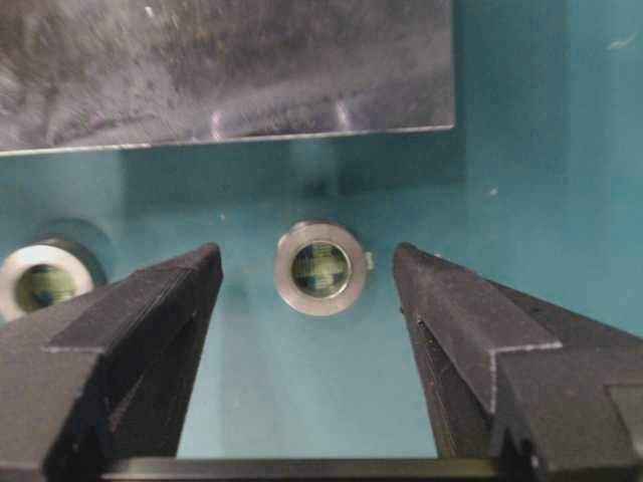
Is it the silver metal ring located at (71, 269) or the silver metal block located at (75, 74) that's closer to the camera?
the silver metal block
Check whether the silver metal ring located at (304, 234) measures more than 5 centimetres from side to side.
no
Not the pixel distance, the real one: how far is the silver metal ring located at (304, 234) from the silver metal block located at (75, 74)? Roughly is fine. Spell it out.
seven centimetres
